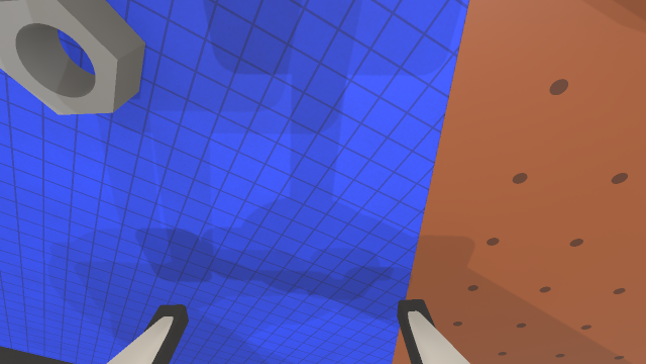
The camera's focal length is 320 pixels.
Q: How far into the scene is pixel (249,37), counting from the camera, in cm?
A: 8.2
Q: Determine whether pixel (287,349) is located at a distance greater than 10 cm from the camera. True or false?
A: true
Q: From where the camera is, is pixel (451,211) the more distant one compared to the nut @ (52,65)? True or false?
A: true
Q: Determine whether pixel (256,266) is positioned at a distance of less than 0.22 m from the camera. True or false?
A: true
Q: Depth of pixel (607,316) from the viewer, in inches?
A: 6.0
